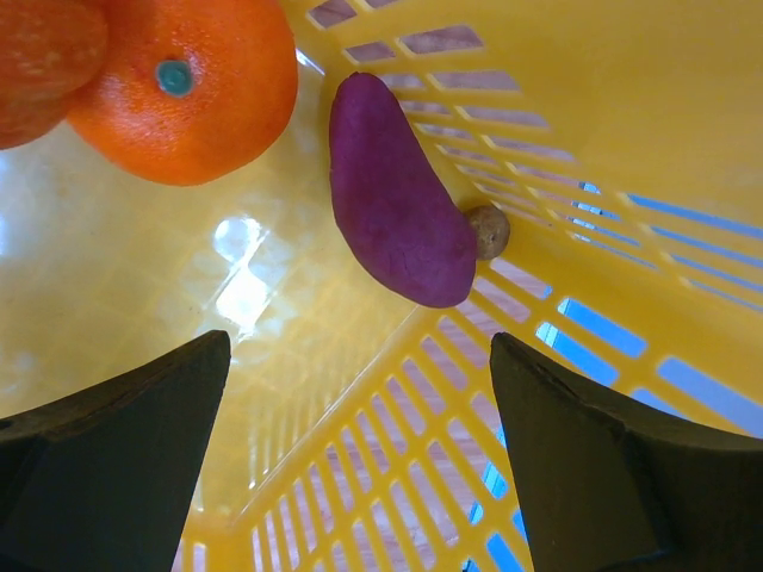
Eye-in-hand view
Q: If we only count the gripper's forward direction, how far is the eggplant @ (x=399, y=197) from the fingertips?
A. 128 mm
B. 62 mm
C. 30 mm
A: B. 62 mm
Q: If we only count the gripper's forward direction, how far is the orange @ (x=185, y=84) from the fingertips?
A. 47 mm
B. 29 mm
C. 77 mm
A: A. 47 mm
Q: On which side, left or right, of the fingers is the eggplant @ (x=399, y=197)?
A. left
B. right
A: B. right
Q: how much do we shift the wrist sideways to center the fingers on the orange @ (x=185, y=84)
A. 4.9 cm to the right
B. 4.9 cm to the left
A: B. 4.9 cm to the left
